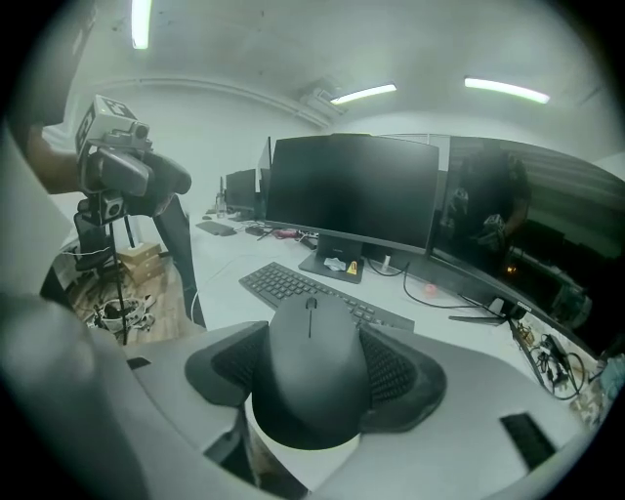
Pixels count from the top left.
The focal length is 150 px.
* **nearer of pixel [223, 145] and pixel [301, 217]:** pixel [301, 217]
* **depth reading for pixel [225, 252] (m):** 0.57
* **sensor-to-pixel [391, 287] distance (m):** 0.42
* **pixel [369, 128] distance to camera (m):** 2.45
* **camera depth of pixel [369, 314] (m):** 0.28
